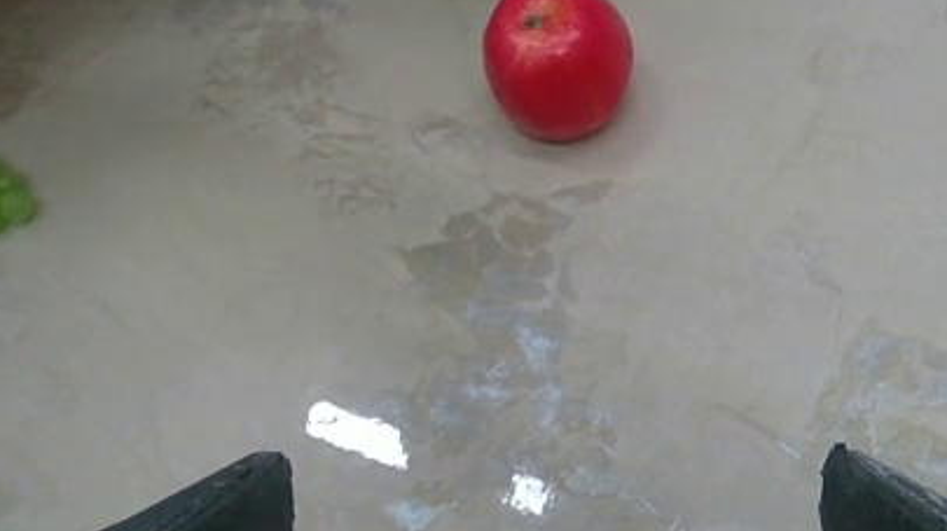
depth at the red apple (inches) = 17.4
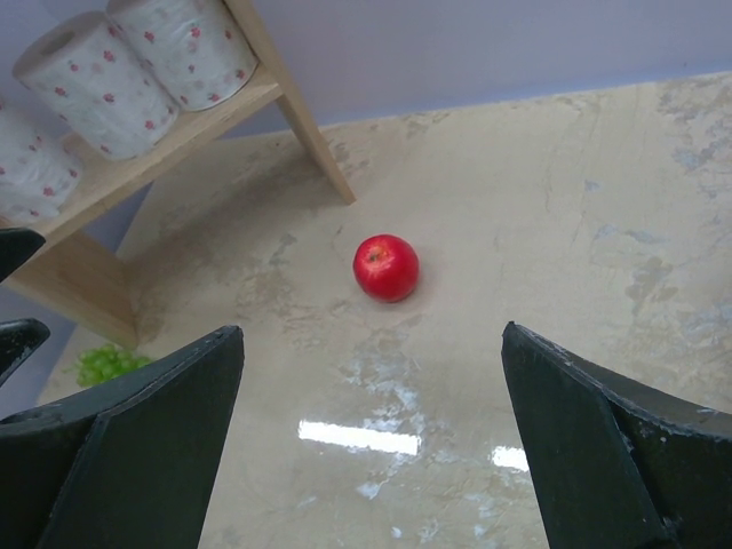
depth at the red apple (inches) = 19.9
